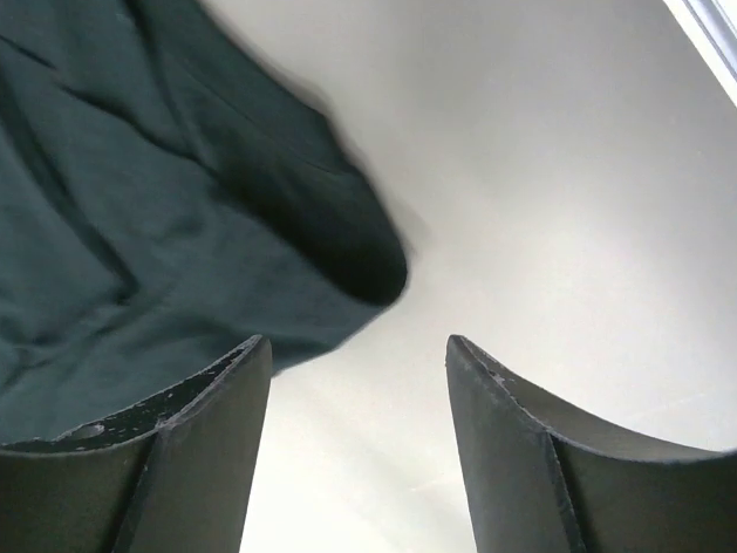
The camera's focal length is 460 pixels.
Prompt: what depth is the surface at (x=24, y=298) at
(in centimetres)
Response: 32.8 centimetres.

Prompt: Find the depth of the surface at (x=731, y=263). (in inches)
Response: 7.1 inches.

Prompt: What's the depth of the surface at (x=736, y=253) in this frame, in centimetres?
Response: 17.8 centimetres.

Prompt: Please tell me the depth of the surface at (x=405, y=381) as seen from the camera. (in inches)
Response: 10.3 inches.

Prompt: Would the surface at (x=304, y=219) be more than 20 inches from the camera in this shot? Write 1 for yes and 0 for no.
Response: 0

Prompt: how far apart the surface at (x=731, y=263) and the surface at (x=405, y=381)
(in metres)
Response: 0.162 metres.

